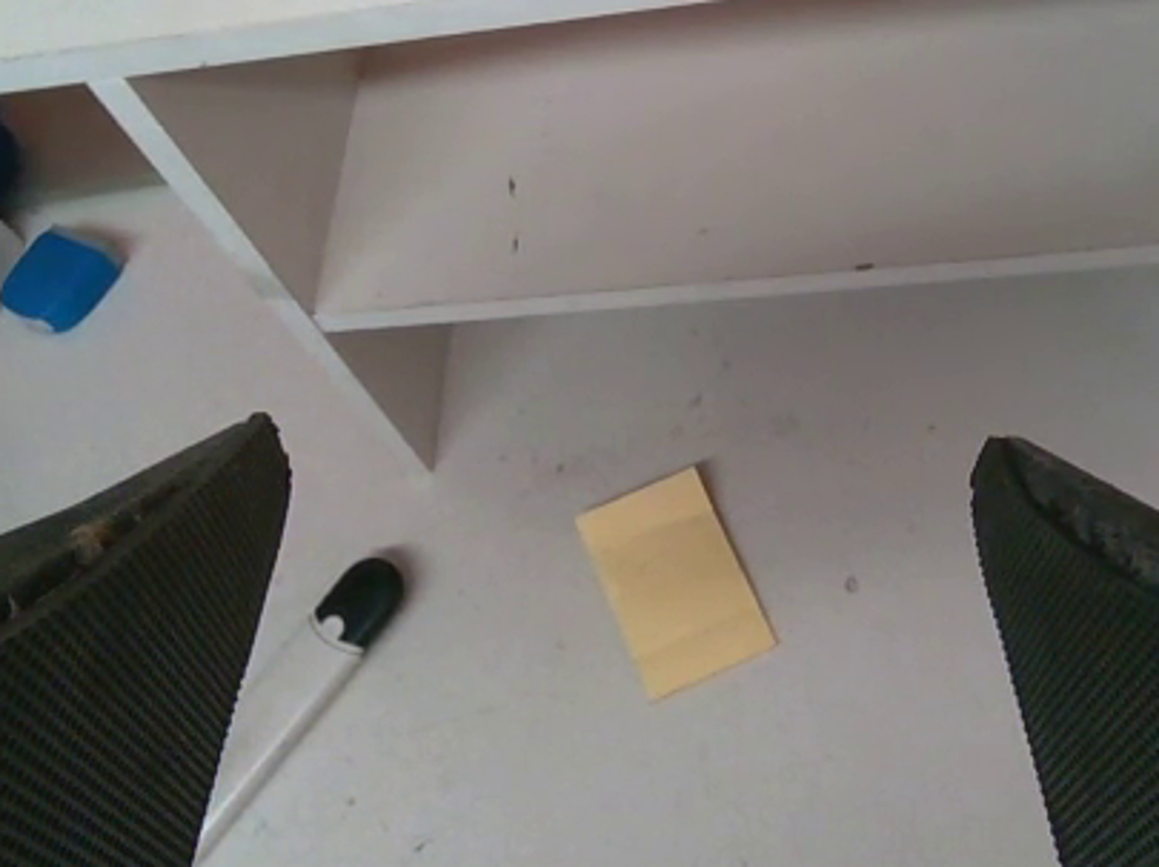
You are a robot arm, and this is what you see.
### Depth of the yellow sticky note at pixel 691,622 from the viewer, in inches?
about 16.6 in

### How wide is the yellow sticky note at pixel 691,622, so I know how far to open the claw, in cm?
about 4.9 cm

